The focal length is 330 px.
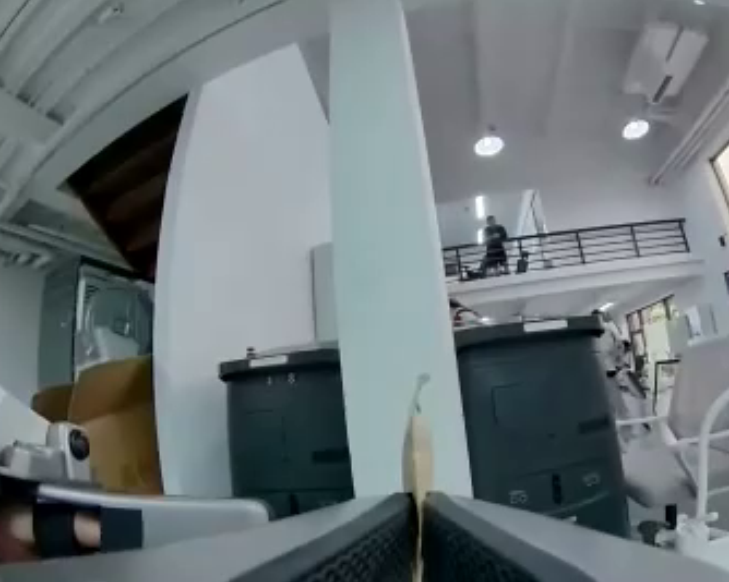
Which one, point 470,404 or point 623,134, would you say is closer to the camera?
point 470,404

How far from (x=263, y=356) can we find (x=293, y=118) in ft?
7.525

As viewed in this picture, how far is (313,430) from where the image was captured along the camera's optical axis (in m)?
0.924

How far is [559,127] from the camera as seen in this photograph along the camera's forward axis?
196.01 inches

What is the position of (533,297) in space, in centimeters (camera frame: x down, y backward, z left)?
(5.8, -520.7, -289.0)

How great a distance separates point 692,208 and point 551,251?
111.15 inches

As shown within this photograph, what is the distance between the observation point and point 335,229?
687 mm

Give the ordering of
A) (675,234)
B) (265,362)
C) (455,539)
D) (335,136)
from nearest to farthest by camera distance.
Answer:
(455,539) → (335,136) → (265,362) → (675,234)

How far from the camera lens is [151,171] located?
2029 mm

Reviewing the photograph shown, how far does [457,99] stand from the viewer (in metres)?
4.933

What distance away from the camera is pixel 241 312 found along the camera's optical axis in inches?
59.78

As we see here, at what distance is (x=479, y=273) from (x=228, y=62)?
527.9 cm

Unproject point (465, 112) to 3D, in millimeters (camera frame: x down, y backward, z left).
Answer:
(-3052, -5133, -1597)

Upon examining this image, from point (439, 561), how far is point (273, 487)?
1021 mm

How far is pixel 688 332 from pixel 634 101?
418.7 cm

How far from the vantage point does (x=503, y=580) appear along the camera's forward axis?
0.057 metres

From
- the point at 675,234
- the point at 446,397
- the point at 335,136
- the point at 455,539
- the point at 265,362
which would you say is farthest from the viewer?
the point at 675,234

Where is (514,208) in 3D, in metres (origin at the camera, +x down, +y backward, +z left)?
(-1.702, -6.044, -2.873)

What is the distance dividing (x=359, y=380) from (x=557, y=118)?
6.208 metres

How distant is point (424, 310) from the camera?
1.935ft

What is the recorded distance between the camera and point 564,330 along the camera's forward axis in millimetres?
751

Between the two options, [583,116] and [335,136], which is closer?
[335,136]

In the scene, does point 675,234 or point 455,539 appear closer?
point 455,539
